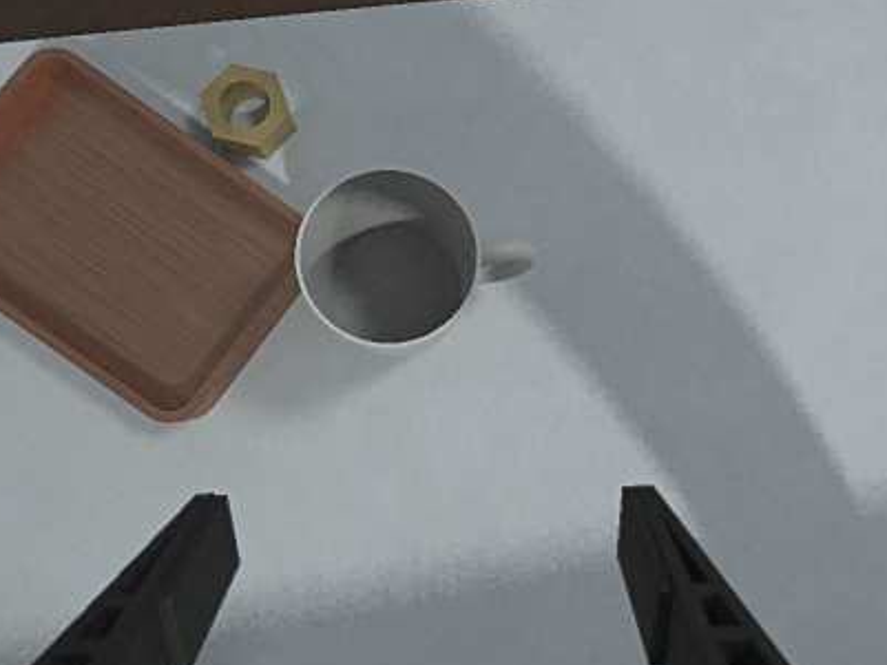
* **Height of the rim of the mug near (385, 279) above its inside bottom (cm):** 9
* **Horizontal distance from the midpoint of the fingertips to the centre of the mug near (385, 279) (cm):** 8
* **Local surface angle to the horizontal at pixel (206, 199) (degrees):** 0
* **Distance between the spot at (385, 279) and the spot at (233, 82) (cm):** 12
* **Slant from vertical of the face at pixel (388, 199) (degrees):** 0
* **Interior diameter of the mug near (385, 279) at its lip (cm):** 7
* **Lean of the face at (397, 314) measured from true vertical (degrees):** 90
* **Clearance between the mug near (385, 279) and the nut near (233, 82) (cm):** 6
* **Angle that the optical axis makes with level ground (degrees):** 85
